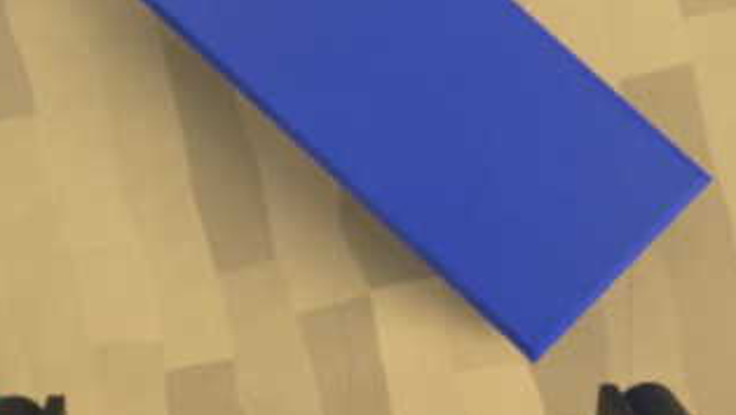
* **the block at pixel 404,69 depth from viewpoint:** 5 inches
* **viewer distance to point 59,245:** 5 inches
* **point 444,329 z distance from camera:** 5 inches
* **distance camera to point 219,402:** 6 inches
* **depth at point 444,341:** 5 inches
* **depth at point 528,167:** 5 inches
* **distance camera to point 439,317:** 5 inches
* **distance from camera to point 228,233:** 5 inches
